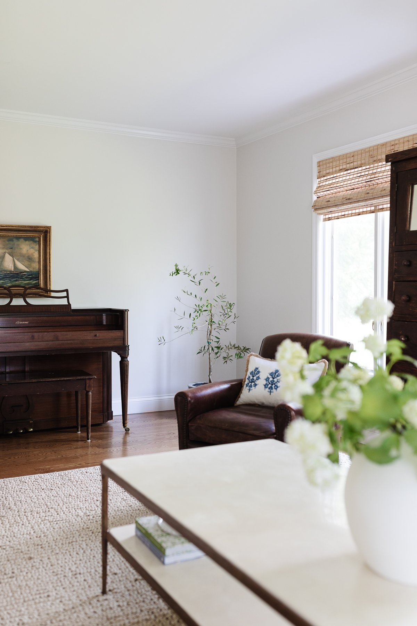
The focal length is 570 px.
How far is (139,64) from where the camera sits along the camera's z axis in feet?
12.5

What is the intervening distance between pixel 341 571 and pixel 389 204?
3229mm

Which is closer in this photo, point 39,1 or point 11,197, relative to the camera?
point 39,1

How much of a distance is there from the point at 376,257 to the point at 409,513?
10.6 feet

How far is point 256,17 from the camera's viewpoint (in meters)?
3.16

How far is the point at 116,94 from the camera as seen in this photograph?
4.39 meters

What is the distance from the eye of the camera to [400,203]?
3.11 m

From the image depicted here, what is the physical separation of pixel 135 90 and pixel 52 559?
331 centimetres

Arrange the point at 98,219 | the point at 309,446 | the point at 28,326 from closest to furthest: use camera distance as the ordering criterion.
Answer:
the point at 309,446, the point at 28,326, the point at 98,219

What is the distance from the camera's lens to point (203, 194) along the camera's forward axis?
5699 mm

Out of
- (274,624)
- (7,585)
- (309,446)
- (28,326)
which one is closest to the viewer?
(309,446)

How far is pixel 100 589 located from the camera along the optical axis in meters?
2.12

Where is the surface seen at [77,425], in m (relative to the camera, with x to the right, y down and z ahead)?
(-1.08, 0.92, 4.73)

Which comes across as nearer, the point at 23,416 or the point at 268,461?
the point at 268,461

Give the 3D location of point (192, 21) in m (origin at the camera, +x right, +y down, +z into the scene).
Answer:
(-0.09, -1.61, 3.19)

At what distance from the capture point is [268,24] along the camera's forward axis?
10.6 ft

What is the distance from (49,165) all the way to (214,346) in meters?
2.30

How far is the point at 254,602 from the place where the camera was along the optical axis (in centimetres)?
165

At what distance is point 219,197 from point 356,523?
476 centimetres

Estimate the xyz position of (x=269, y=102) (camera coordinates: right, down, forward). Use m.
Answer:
(0.49, -1.68, 4.61)

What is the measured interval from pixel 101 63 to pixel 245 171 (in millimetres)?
2192

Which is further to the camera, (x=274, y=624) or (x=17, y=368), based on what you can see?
(x=17, y=368)

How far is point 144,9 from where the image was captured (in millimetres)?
3055
